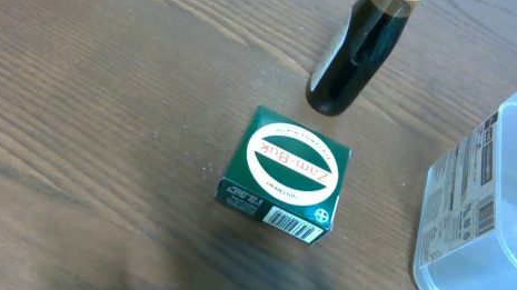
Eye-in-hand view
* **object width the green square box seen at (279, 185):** 63 mm
